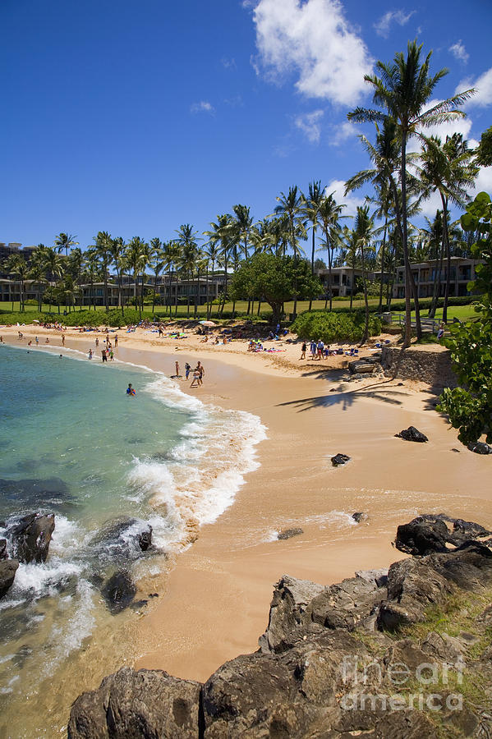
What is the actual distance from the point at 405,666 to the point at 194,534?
582cm

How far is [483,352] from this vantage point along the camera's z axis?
581cm

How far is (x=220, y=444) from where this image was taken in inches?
575

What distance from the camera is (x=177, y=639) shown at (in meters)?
6.04

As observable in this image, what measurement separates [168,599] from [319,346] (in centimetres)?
2512

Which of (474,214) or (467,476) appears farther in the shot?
(467,476)

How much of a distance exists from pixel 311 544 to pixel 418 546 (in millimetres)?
1965

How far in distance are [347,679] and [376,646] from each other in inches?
22.7

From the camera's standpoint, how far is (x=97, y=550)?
8.41 metres

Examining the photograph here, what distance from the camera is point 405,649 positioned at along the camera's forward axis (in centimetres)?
394

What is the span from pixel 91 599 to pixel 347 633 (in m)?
4.66

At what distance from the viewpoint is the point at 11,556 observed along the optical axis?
825cm

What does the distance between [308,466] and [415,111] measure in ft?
66.0

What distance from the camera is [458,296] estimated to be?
5069 cm

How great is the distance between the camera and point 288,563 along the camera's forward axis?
24.7 ft

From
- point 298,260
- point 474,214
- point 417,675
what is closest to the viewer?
point 417,675

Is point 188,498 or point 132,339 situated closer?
point 188,498

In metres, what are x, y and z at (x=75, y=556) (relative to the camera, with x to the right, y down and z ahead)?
(-3.42, 3.74, 8.27)

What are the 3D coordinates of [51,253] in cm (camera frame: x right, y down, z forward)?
(-3586, -2141, 7606)

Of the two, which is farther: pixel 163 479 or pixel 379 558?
pixel 163 479

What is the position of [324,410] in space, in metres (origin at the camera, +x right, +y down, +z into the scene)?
(3.47, 1.83, 18.19)

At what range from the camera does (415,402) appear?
61.4 feet

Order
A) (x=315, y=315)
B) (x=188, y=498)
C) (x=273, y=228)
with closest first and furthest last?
(x=188, y=498)
(x=315, y=315)
(x=273, y=228)
